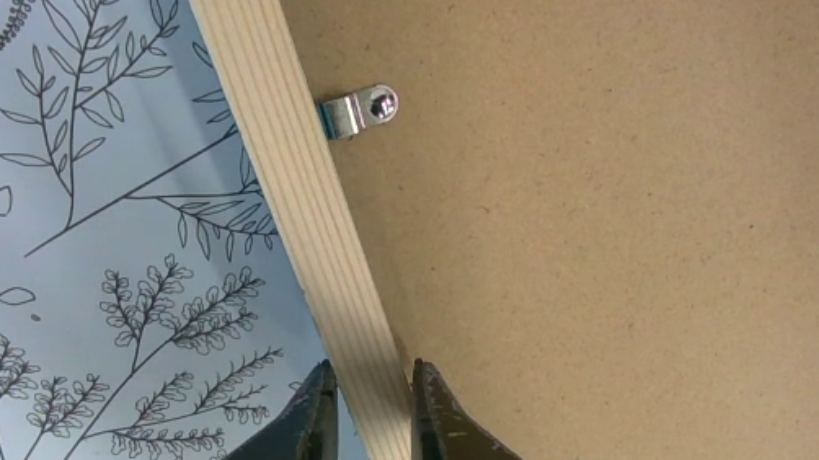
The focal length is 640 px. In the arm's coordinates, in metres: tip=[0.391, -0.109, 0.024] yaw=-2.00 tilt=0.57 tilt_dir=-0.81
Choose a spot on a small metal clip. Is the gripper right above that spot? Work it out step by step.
Small metal clip: at (371, 106)
Going straight down, the gripper lands at: (374, 381)
Gap right in the image ≈ 0.000 m
Gap up in the image ≈ 0.062 m
Image right, in the arm's axes = (cos(yaw), sin(yaw)) = (cos(-2.00), sin(-2.00)) = (-0.416, -0.909)
Image up, in the arm's axes = (-sin(yaw), cos(yaw)) = (0.909, -0.416)
Move = gap right · image right + gap up · image up = 0.000 · (-0.416, -0.909) + 0.062 · (0.909, -0.416) = (0.056, -0.026) m
Target = tip + move = (0.391, -0.109) + (0.056, -0.026) = (0.447, -0.135) m
Distance to move = √(0.056² + (-0.026)²) = 0.062 m
Lined up (within 0.02 m)? 0.062 ≥ 0.02, so no
